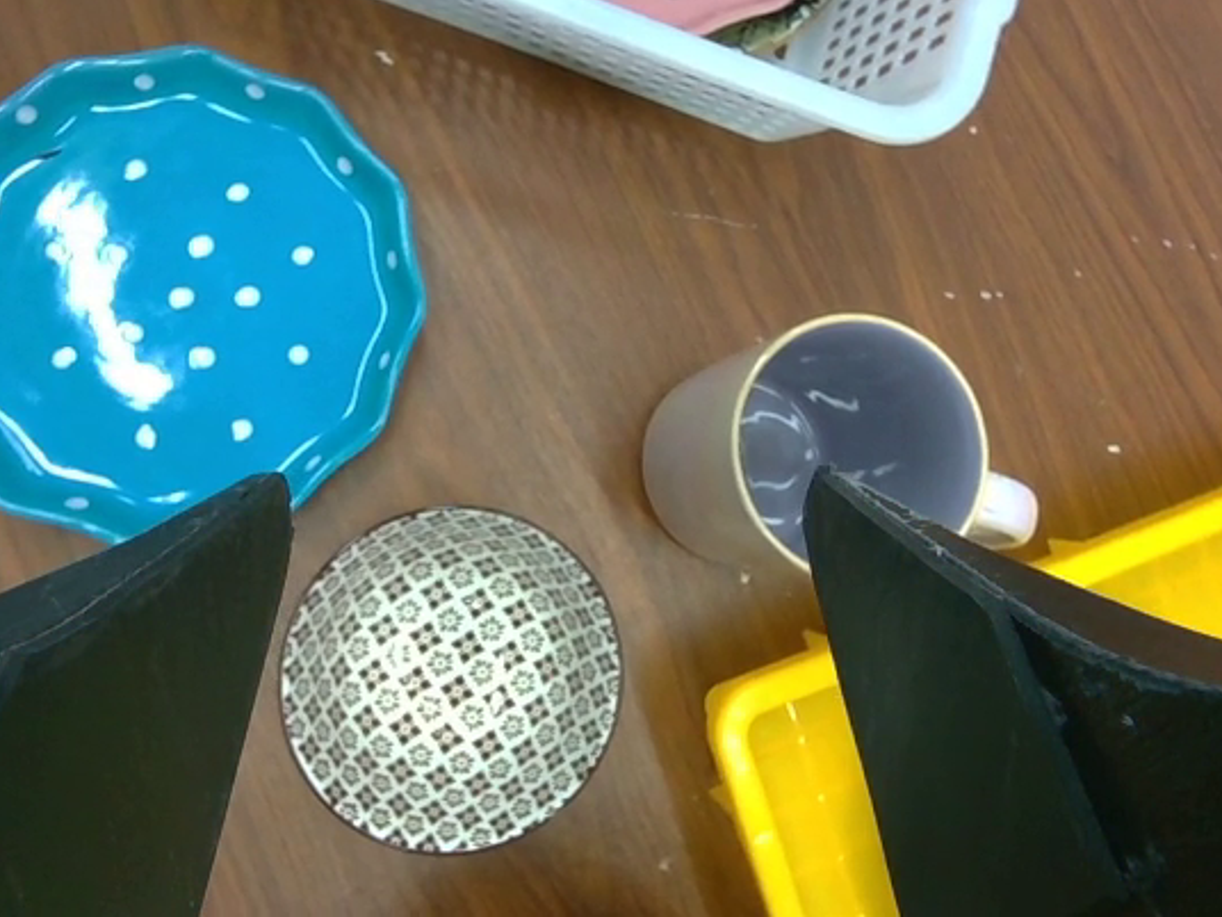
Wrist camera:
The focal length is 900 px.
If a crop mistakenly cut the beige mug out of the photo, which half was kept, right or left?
Left.

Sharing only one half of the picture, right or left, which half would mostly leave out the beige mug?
Left.

